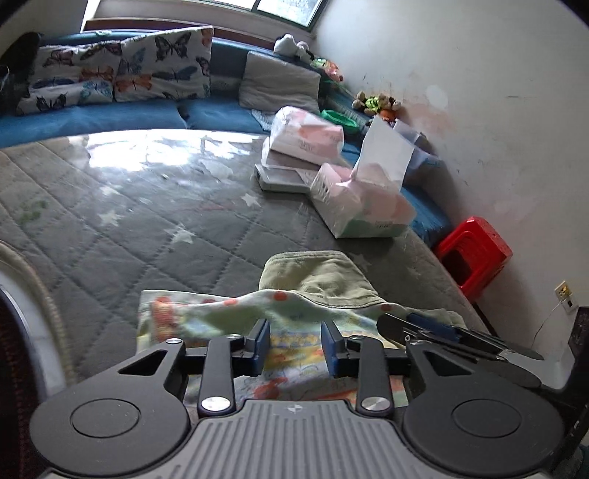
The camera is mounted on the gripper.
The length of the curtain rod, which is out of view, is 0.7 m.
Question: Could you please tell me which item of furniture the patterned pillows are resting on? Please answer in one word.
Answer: Sofa

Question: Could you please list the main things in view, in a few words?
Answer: Gripper, cloth, tissue packs, pillows, soft toys, red plastic item

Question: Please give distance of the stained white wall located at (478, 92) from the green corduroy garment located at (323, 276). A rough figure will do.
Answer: 175 cm or so.

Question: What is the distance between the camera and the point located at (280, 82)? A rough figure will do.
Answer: I'd estimate 159 cm.

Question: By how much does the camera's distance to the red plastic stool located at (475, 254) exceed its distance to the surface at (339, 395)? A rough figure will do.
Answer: by 96 cm

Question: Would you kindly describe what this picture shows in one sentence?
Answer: A black two-fingered gripper is held over a pale patterned cloth on a grey star-patterned surface, with blue seating, pillows and a red plastic item in the background.

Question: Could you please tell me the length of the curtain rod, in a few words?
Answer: 0.7 m

